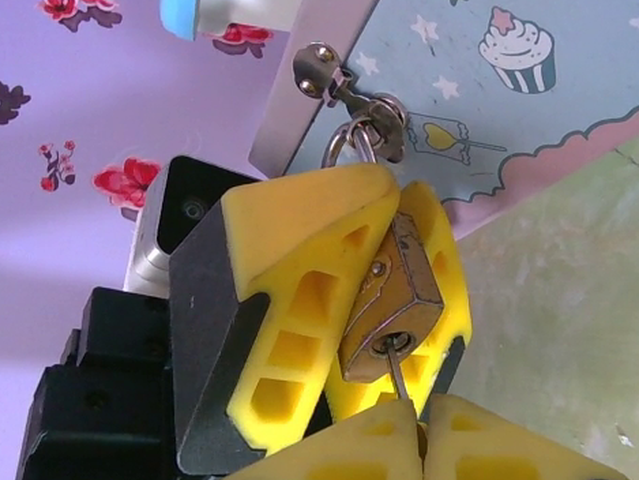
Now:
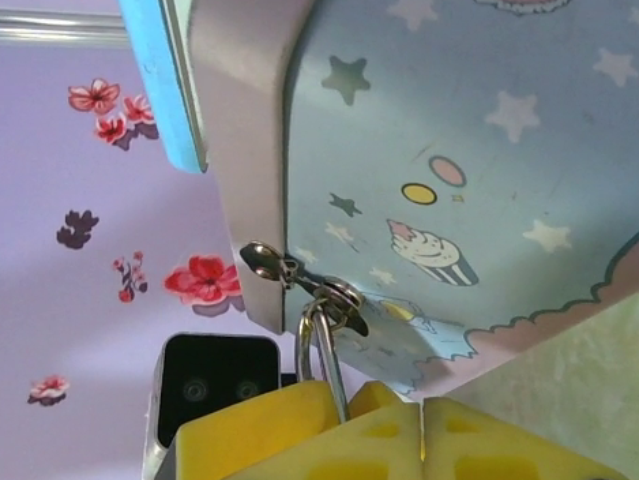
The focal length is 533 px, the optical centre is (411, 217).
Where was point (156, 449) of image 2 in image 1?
[154, 253]
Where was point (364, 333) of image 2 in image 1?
[395, 160]
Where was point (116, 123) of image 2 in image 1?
[67, 0]
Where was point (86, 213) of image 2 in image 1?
[17, 88]
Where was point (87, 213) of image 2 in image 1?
[18, 89]
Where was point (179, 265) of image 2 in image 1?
[113, 163]
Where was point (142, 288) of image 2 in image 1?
[68, 180]
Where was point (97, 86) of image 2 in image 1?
out of view
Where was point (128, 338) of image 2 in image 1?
[45, 229]
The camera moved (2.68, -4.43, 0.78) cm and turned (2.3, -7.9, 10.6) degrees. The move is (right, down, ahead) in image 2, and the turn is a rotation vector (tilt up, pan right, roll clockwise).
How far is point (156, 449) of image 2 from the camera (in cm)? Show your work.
Match in image 1: (154, 253)
Lens distortion: small
Corrected for the turn = (154, 253) rotated by (-2.3, 7.9, -10.6) degrees = (250, 310)
Disparity in y = 310 - 449 = -139 px
Pixels from centre = 310 - 217 = 93 px
Depth = (focal length * move down - pixels from centre * move ahead) / disparity = (533 * (-4.43) - 93 * 0.78) / (-139) = (-2361.19 - 72.54) / (-139) = -2433.73 / (-139) = 17.5 cm
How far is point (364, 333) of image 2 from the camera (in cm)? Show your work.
Match in image 1: (395, 160)
Lens distortion: small
Corrected for the turn = (395, 160) rotated by (-2.3, 7.9, -10.6) degrees = (460, 178)
Disparity in y = 178 - 333 = -155 px
Pixels from centre = 178 - 217 = -39 px
Depth = (focal length * move down - pixels from centre * move ahead) / disparity = (533 * (-4.43) - (-39) * 0.78) / (-155) = (-2361.19 - (-30.42)) / (-155) = -2330.77 / (-155) = 15.0 cm
